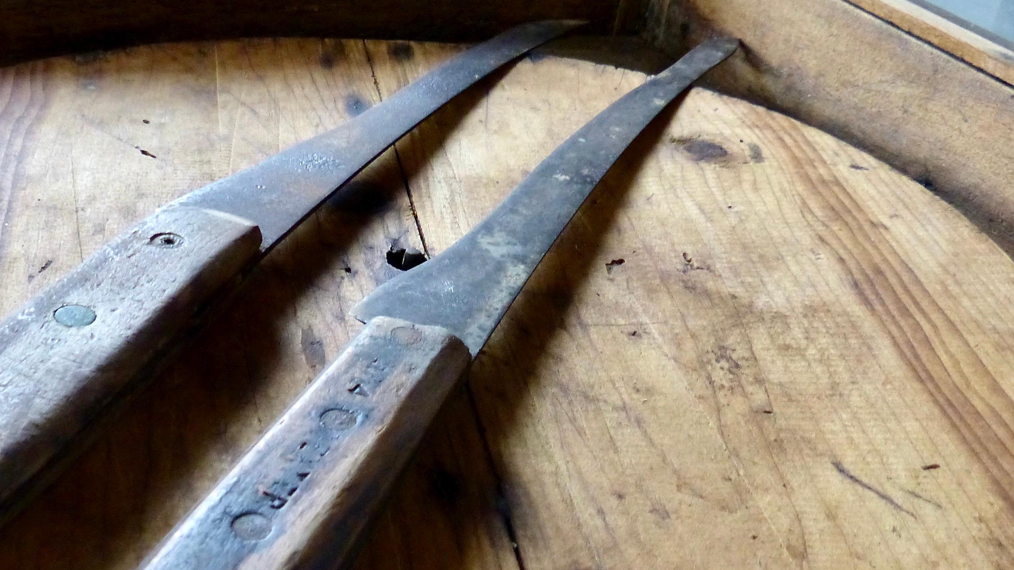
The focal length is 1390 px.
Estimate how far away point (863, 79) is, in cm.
53.4
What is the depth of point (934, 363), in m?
0.384
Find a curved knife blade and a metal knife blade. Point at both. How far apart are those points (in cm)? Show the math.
Curved knife blade: pixel (530, 218), depth ~ 40.9 cm
Metal knife blade: pixel (358, 138), depth ~ 45.0 cm
Offset in the image plane ~ 6.0 cm
Depth offset = 45.0 - 40.9 = 4.1 cm
Straight-line distance = sqrt(offset in the image plane**2 + depth offset**2) = sqrt(6.0**2 + 4.1**2) = 7.3 cm
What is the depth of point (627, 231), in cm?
43.6
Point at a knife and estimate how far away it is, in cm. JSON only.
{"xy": [96, 338], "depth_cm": 32.2}
